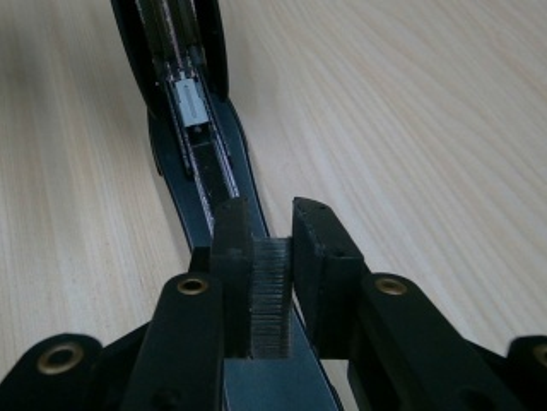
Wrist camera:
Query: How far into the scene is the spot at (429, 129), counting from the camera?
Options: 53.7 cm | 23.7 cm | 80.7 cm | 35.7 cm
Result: 23.7 cm
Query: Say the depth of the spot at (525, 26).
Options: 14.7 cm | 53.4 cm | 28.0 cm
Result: 28.0 cm
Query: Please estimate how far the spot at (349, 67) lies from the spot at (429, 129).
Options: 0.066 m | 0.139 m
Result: 0.066 m
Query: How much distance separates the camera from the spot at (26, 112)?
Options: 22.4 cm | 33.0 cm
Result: 22.4 cm
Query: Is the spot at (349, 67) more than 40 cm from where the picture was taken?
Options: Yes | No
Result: No
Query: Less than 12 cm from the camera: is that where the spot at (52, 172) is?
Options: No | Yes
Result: No
